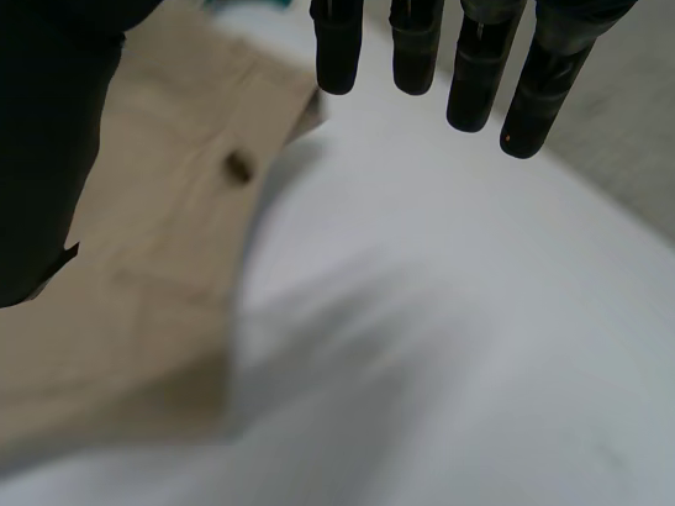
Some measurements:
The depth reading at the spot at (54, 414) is 7.5 in.
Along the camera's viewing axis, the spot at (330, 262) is 12.3 in out.
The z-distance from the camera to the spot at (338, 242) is 13.0 in.
